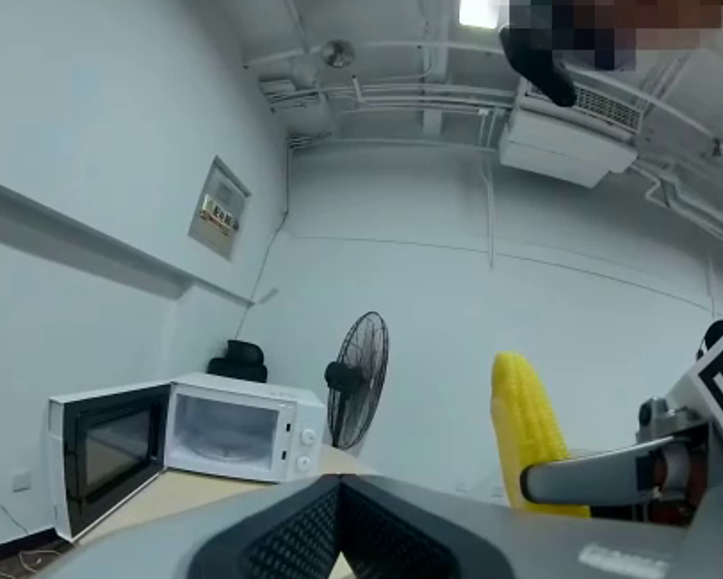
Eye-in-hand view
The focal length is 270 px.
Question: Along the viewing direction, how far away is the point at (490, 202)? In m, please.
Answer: 2.111 meters.

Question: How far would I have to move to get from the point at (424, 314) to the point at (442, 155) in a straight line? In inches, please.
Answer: 55.8 inches.

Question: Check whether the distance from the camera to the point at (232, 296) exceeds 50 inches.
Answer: Yep.

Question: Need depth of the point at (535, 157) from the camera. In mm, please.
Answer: 1886 millimeters.

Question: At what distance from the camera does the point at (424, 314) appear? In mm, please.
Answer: 1953 millimeters.

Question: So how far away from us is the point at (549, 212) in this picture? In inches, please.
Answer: 80.6 inches.

